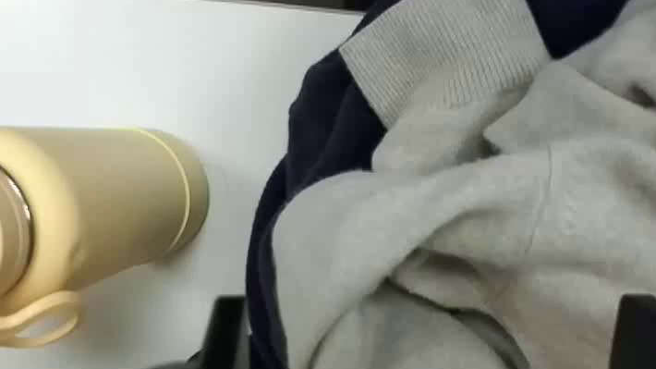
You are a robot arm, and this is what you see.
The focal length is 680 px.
From the camera, how far is the point at (208,86) (inches)?
Answer:
roughly 16.3in
Compute the norm of the vector from the point at (208,86) to the point at (224,84). [inches]
Answer:
roughly 0.4in
How far does the camera sit from the point at (233,70) (inches)?
Answer:
roughly 16.2in
